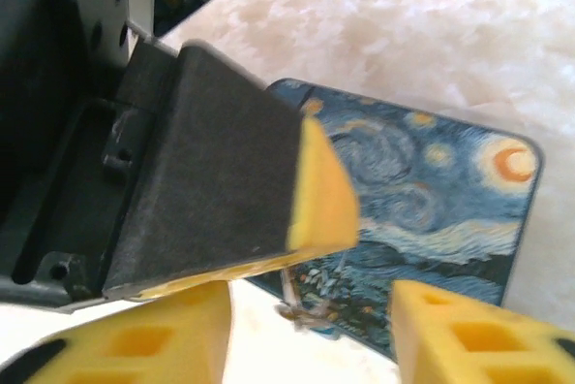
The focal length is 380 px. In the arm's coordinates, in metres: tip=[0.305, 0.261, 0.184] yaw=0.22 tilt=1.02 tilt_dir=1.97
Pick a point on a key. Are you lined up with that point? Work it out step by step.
Key: pixel (287, 292)
Where the gripper would land if it went straight down: (370, 339)
Gap right in the picture ≈ -0.041 m
Gap up in the picture ≈ 0.023 m
Picture right, in the arm's axes = (cos(yaw), sin(yaw)) = (cos(0.22), sin(0.22)) = (0.976, 0.218)
Picture up, in the arm's axes = (-sin(yaw), cos(yaw)) = (-0.218, 0.976)
Move = gap right × picture right + gap up × picture up = -0.041 × (0.976, 0.218) + 0.023 × (-0.218, 0.976) = (-0.045, 0.014) m
Goal = tip + move = (0.305, 0.261) + (-0.045, 0.014) = (0.260, 0.275) m
Distance to move = √((-0.045)² + 0.014²) = 0.047 m
Lined up (within 0.02 m)? 0.047 ≥ 0.02, so no
